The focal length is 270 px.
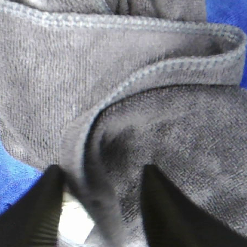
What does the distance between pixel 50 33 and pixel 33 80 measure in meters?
0.024

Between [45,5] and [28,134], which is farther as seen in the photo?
[28,134]

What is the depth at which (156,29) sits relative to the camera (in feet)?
0.387

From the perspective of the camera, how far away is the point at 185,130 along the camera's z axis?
5.22 inches

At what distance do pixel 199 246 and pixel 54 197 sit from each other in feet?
0.174

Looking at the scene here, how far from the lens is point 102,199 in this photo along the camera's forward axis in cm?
12.8

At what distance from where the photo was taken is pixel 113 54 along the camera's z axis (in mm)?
114

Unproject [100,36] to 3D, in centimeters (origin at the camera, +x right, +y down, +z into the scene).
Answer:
(-0.9, -3.6, 11.0)

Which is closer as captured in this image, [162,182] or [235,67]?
[162,182]

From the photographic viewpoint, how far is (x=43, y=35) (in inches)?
4.24

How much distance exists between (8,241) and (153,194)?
5.2cm

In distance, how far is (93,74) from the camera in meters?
0.116

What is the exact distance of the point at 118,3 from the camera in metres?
0.130

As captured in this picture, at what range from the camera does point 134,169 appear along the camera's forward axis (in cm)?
13.6

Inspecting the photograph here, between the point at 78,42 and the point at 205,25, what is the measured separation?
60 mm

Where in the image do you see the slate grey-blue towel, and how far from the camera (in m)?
[147,92], 0.120 m

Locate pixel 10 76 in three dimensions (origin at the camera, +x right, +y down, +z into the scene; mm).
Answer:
(-52, -22, 121)

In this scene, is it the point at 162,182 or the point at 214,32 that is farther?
the point at 214,32
